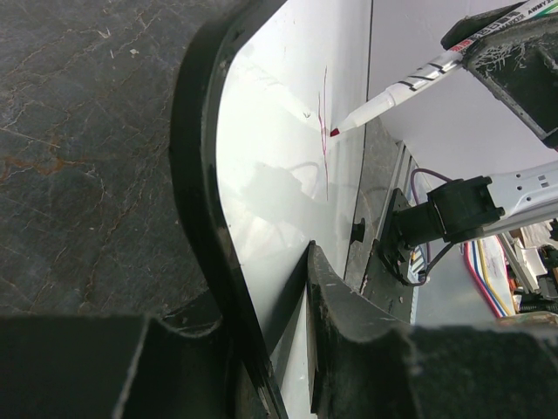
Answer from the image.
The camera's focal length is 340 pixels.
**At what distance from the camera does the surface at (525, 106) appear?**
175 mm from the camera.

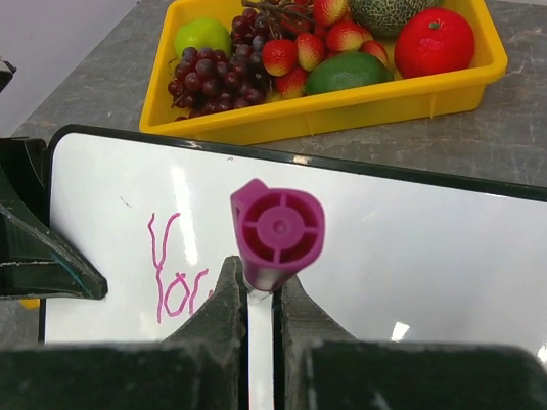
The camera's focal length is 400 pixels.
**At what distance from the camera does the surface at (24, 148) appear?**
276 mm from the camera.

